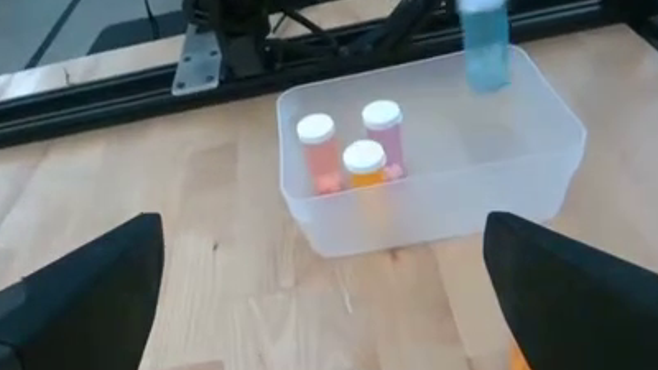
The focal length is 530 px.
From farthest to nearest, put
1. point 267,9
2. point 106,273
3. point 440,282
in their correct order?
point 267,9, point 440,282, point 106,273

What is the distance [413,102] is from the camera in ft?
1.407

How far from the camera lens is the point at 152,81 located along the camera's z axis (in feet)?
1.827

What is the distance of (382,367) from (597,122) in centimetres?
25.7

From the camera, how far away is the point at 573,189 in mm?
379

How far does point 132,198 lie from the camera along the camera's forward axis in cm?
45.0

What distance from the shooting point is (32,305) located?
2.60 inches

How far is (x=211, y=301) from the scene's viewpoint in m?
0.358

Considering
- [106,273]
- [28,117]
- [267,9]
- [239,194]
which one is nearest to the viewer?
[106,273]

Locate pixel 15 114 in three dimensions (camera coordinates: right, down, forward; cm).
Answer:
(-35.4, -7.9, 56.5)

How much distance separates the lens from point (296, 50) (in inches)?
20.74

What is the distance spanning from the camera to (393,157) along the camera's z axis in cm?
39.0

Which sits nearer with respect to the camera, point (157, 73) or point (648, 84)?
point (648, 84)

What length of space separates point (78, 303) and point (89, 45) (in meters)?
3.011

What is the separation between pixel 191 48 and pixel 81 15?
2916 millimetres

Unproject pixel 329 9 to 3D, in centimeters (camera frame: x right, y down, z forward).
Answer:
(0.0, -21.7, 64.6)

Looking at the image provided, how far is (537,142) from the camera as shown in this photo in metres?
0.389

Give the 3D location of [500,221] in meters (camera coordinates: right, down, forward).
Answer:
(0.033, 0.007, 0.106)

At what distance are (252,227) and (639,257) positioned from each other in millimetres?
249

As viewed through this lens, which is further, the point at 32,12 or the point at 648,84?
the point at 32,12

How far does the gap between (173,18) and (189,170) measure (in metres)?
2.510

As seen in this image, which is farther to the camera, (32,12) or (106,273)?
(32,12)

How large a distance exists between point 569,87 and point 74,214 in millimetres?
434
